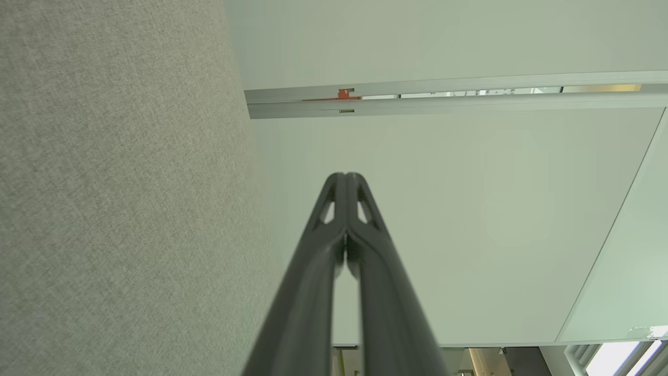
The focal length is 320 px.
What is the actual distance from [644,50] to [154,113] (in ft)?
2.936

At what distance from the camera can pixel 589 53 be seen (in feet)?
2.037

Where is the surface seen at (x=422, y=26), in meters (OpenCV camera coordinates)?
(0.179, -0.327, 0.618)

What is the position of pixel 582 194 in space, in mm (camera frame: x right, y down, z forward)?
(651, 18, 818)

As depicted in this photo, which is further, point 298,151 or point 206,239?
point 298,151

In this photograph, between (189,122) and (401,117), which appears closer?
(189,122)

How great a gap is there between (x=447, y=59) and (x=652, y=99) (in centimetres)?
47.7

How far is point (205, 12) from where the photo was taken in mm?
302

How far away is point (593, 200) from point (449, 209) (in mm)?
373

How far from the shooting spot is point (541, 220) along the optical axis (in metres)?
0.872

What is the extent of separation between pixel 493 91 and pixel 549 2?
19.1 cm

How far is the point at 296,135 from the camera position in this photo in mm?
777

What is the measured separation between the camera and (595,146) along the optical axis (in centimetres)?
74.0

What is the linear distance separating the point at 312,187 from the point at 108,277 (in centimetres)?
67.8

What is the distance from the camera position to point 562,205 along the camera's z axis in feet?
2.757

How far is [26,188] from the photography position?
13.7 centimetres

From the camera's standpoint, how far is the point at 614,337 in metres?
1.141

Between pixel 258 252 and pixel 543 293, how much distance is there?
1023mm

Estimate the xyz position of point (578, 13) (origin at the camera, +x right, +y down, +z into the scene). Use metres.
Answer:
(0.480, -0.342, 0.582)

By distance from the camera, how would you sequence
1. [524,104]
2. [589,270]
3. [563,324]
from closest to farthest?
1. [524,104]
2. [589,270]
3. [563,324]

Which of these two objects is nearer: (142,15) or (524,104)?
(142,15)

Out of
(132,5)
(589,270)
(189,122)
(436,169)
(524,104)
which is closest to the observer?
(132,5)

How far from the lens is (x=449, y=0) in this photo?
1.925 feet
